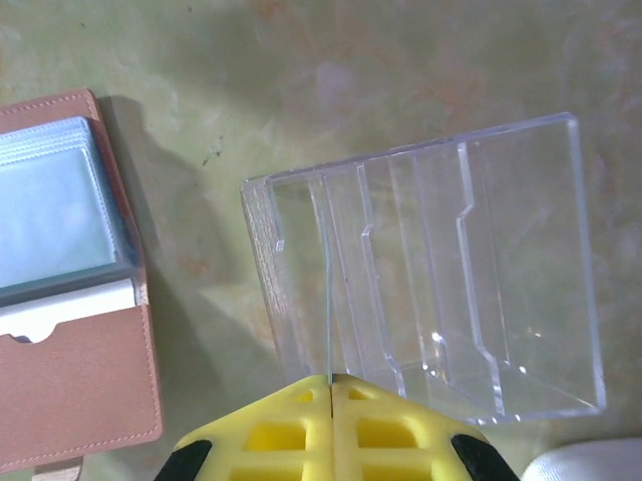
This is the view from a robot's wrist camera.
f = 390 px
If I'm looking through this camera, how far away is the surface at column 236, row 433?

2.6 inches.

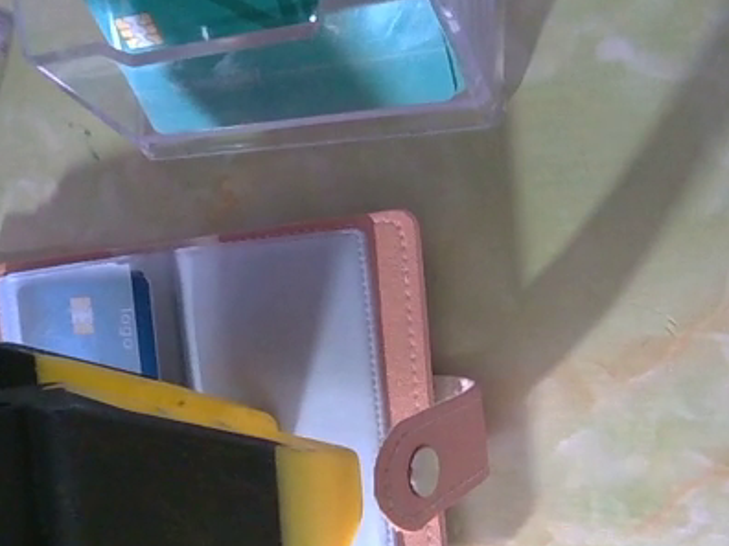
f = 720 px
If I'm looking through this camera, how far away is the surface at column 315, row 43?

6.5 inches.

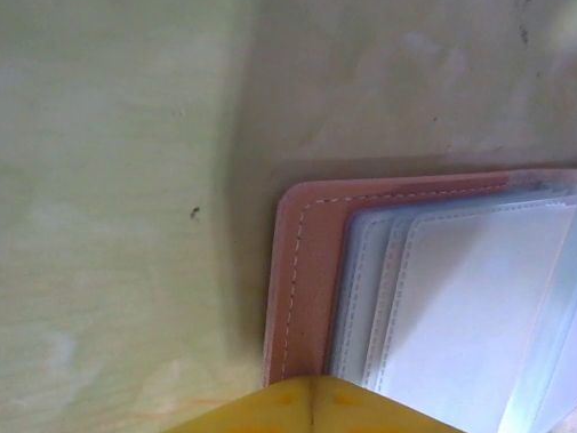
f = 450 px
If I'm looking through this camera, how far away is the surface at column 106, row 31?

2.2 inches.

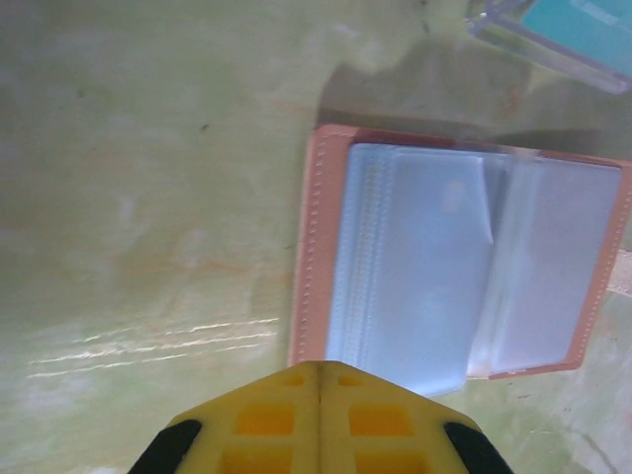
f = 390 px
If I'm looking through this camera, how far away is the surface at column 513, row 129?

6.1 inches.

